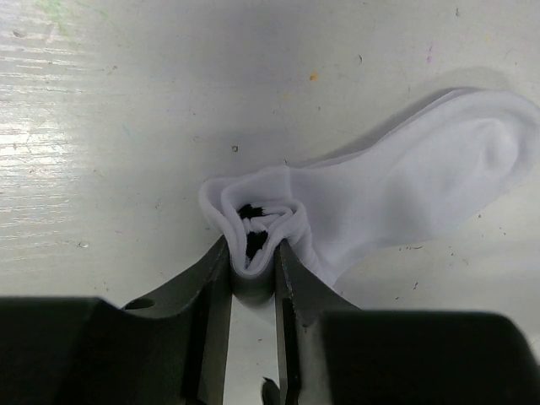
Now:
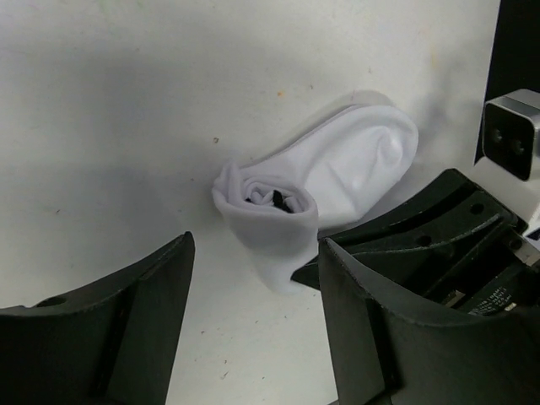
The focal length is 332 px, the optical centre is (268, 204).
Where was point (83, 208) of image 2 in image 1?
[103, 238]
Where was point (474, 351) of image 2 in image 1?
on the gripper
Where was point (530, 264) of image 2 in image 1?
out of view
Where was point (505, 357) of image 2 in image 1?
on the gripper
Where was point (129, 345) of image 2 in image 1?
on the gripper
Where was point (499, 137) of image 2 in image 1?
moved
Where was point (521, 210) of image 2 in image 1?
out of view
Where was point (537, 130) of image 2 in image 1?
out of view
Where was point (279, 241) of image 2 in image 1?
moved
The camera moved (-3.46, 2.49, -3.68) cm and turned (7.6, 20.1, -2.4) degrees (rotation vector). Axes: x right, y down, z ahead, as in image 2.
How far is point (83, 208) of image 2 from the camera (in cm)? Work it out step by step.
In image 1: (103, 238)
Lens distortion: small
Corrected for the turn = (103, 238) rotated by (-7.6, -20.1, 2.4) degrees = (-93, 289)
Disparity in x = -93 - 83 = -176 px
Pixels from centre = -93 - 268 = -361 px
Depth = (focal length · move right - pixels from centre · move ahead) / disparity = (332 · (-3.46) - (-361) · (-3.68)) / (-176) = (-1148.72 - 1328.48) / (-176) = -2477.2 / (-176) = 14.1 cm
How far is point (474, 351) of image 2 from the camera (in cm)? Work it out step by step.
In image 1: it moves with the camera, so can't triangulate
Estimated depth ≈ 4.3 cm
